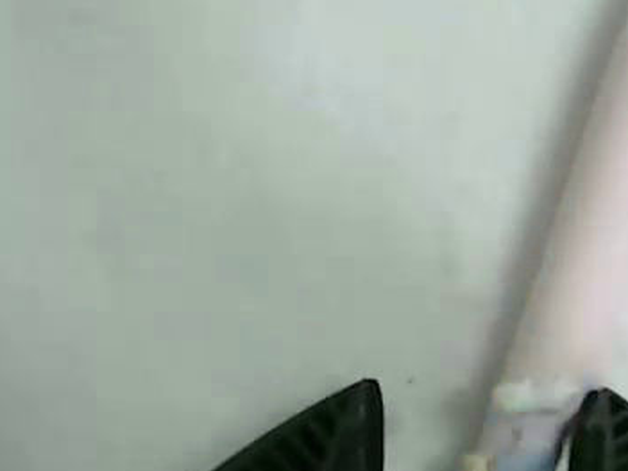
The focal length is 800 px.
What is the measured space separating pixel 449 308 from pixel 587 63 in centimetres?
5.0

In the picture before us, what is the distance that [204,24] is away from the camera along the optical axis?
0.476ft

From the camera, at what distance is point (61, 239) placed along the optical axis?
151 mm

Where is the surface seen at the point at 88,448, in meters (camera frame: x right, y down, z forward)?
(-0.041, 0.039, 0.154)

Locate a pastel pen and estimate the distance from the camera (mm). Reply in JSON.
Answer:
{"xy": [609, 214], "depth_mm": 134}

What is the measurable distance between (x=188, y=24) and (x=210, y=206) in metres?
0.031

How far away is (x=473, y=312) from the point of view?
0.143 m

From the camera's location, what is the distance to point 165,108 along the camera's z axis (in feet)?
0.483

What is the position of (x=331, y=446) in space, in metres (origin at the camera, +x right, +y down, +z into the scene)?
(0.002, 0.030, 0.115)

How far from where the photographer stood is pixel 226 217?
0.482 ft

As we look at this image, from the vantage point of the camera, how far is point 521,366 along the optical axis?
0.453 feet

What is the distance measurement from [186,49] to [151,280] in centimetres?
4.1

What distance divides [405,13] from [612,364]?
7.3 cm

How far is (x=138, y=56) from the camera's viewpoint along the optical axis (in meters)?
0.147

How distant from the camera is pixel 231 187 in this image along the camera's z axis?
146mm
